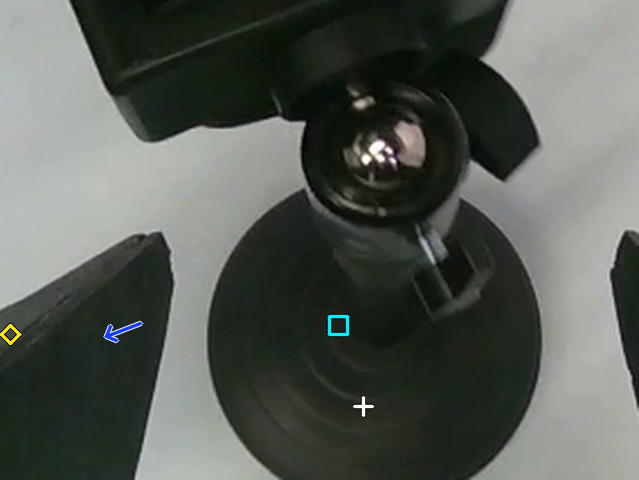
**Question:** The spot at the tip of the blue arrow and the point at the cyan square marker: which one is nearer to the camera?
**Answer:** spot at the tip of the blue arrow

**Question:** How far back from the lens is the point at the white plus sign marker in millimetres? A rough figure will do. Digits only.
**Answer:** 296

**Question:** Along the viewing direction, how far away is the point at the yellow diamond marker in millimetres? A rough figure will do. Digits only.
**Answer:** 103

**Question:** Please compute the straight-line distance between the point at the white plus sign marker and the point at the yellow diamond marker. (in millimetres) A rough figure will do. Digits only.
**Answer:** 204

